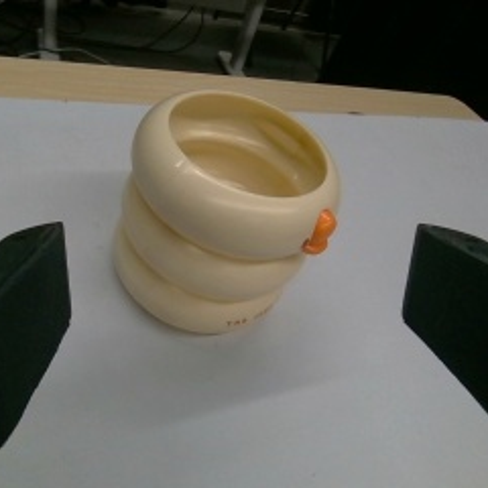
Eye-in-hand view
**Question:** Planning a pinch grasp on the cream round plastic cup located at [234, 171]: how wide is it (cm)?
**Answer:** 9.0 cm

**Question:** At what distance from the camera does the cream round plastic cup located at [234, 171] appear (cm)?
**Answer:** 26.6 cm

